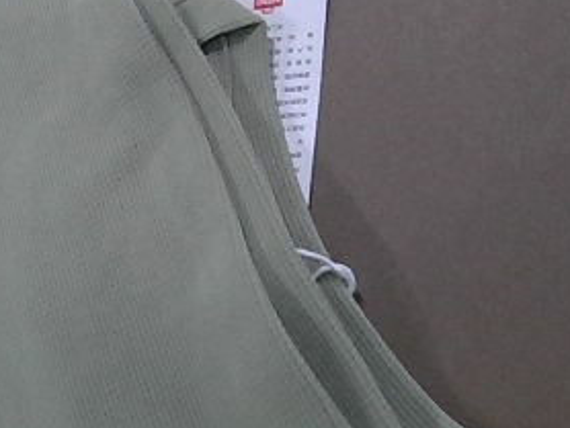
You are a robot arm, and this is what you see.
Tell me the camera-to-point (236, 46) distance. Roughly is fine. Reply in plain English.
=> Its depth is about 32 centimeters.
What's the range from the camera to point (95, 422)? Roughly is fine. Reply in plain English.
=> Maybe 29 centimeters.
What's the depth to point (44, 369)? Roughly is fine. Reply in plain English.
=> I'd estimate 30 centimeters.
